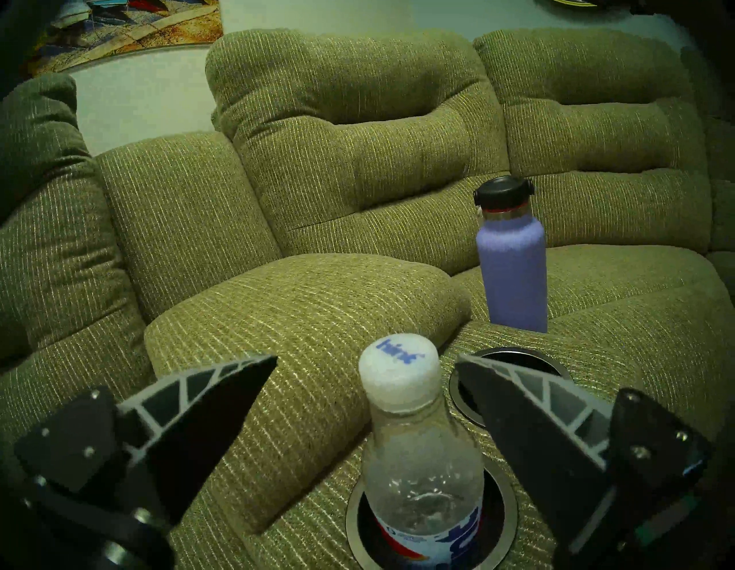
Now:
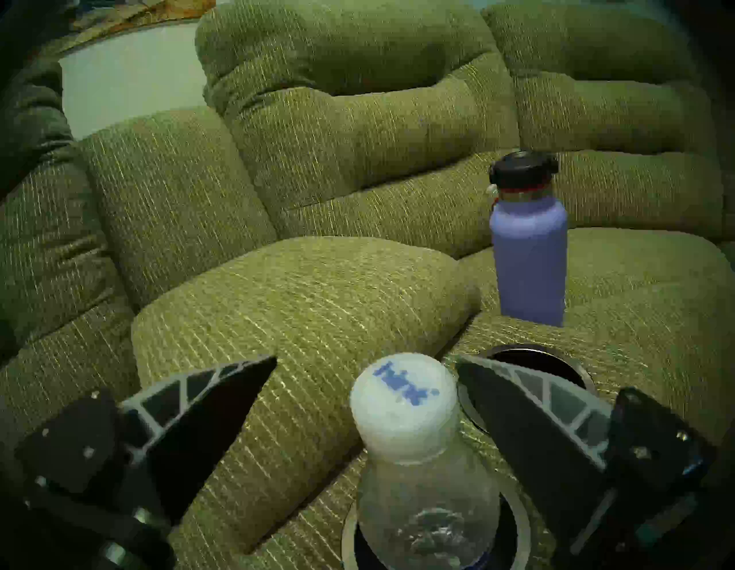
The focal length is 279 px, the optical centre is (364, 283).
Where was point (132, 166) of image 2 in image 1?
[146, 184]
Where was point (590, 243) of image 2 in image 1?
[577, 258]
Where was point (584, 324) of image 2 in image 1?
[567, 331]
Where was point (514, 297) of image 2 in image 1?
[500, 306]
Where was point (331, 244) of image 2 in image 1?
[333, 260]
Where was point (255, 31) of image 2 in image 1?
[263, 62]
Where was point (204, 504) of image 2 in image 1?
[223, 480]
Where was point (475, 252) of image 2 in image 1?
[468, 269]
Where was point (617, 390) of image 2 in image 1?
[597, 385]
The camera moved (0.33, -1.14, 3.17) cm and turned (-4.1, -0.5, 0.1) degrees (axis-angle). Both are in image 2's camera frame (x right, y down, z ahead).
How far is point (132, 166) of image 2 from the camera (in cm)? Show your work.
Same point in image 1: (146, 184)
Lens distortion: too large to triangulate
Depth ≈ 40.9 cm
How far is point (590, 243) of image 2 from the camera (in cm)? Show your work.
Same point in image 1: (577, 258)
Lens distortion: too large to triangulate
Depth ≈ 53.4 cm
